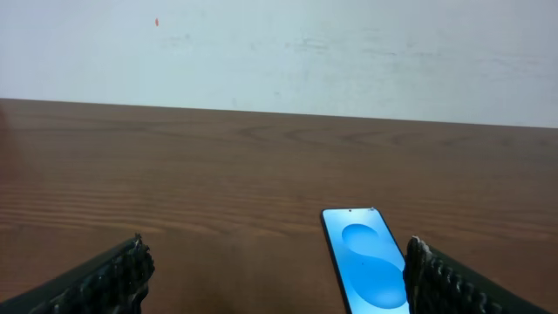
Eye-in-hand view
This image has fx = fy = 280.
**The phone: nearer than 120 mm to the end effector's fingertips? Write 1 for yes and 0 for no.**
0

